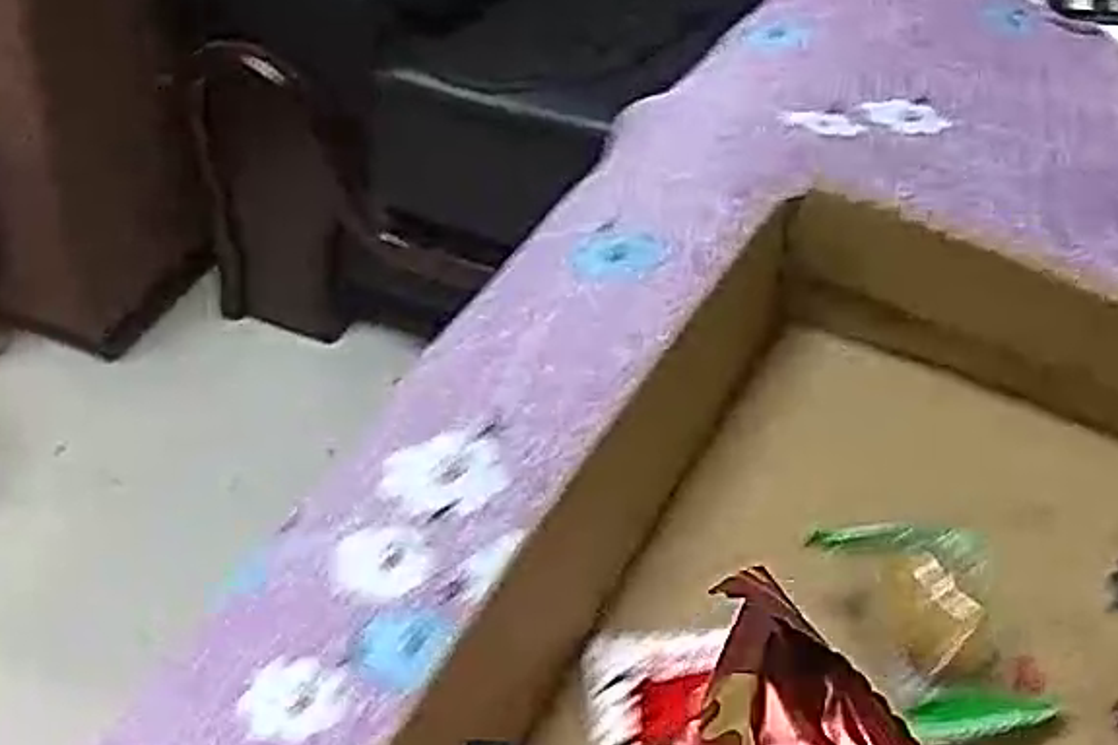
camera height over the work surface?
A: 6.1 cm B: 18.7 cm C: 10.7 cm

B

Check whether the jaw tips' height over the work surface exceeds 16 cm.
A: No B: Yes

A

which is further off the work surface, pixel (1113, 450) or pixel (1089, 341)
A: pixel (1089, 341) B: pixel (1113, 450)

A

